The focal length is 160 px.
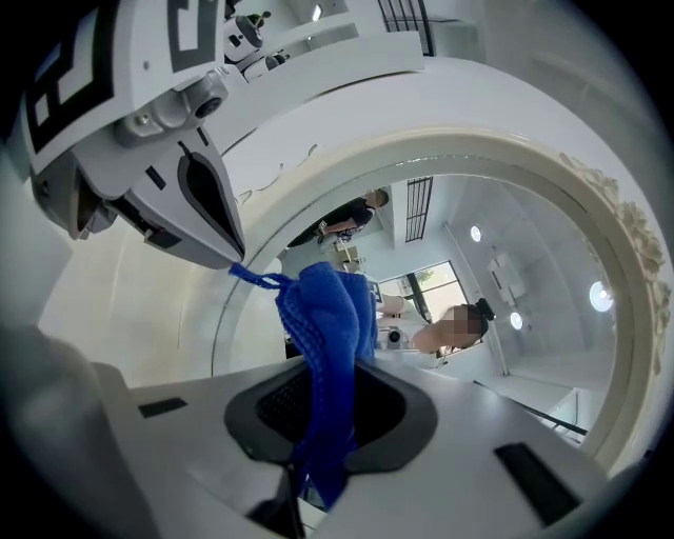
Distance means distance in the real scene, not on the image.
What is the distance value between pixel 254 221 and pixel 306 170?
0.095 m

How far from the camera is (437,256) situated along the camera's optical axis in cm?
570.6

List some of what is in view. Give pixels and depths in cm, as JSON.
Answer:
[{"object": "cloth", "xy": [332, 317], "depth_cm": 9.0}]

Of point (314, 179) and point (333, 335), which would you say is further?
point (314, 179)

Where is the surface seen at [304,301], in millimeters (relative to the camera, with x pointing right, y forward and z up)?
(-20, 97, -19)

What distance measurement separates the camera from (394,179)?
195mm

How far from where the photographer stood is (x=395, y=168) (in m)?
0.183

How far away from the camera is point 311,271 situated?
0.337 feet

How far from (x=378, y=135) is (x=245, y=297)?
0.296 m

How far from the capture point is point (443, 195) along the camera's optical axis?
13.388 feet

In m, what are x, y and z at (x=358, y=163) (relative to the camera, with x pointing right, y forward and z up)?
(0.027, 0.175, 0.135)

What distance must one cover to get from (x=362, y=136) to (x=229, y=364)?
0.383 metres

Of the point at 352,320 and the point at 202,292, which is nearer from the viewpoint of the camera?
the point at 352,320

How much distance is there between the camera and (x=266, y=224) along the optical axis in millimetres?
193

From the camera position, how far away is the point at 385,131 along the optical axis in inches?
6.61

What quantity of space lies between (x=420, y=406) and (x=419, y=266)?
21.999 feet

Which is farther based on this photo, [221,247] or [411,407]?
[221,247]

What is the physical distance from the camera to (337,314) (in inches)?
3.55
